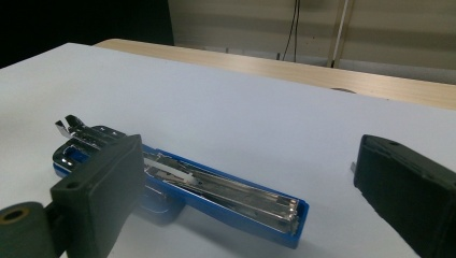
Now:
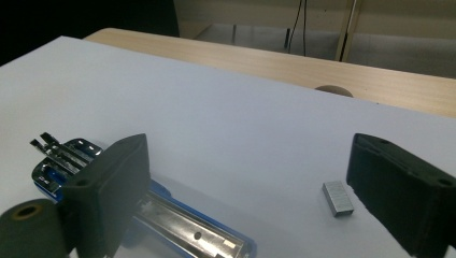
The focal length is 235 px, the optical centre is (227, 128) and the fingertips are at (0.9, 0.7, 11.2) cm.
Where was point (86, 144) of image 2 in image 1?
[109, 130]
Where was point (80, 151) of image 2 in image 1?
[105, 134]
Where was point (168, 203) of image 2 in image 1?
[209, 173]
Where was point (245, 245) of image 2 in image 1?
[298, 204]
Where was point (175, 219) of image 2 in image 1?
[221, 187]
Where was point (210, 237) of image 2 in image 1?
[260, 199]
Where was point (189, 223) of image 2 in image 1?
[236, 189]
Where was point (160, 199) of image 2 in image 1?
[200, 170]
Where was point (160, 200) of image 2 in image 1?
[201, 171]
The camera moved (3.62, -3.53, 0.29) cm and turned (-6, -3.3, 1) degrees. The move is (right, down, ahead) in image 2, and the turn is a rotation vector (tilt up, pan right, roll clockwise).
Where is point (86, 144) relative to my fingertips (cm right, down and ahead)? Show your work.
Same point in image 1: (109, 130)
Lens distortion: small
Without the rotation = (109, 130) rotated by (6, 3.3, -1) degrees = (125, 107)
Shift in x = 125 - 86 = 39 px
Pixels from centre = 125 - 227 = -102 px
Depth = (focal length · move right - pixels from centre · move ahead) / shift = (235 · 3.62 - (-102) · 0.29) / 39 = (850.7 - (-29.58)) / 39 = 880.28 / 39 = 22.6 cm
Right of the camera ≈ -13.7 cm
Down from the camera ≈ 1.6 cm
Offset = (right, down, depth) - fingertips = (-13.7, 1.6, 22.6) - (0.9, 0.7, 11.2) = (-14.6, 0.9, 11.4) cm
Is that point where the fingertips would close? no
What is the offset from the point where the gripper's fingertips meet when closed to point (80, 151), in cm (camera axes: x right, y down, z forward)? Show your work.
Same point in image 1: (105, 134)
Lens distortion: small
Without the rotation = (105, 134) rotated by (6, 3.3, -1) degrees = (121, 111)
Shift in x = 121 - 80 = 41 px
Pixels from centre = 121 - 227 = -106 px
Depth = (focal length · move right - pixels from centre · move ahead) / shift = (235 · 3.62 - (-106) · 0.29) / 41 = (850.7 - (-30.74)) / 41 = 881.44 / 41 = 21.5 cm
Right of the camera ≈ -13.7 cm
Down from the camera ≈ 2.1 cm
Offset = (right, down, depth) - fingertips = (-13.7, 2.1, 21.5) - (0.9, 0.7, 11.2) = (-14.6, 1.4, 10.3) cm
Is that point where the fingertips would close? no
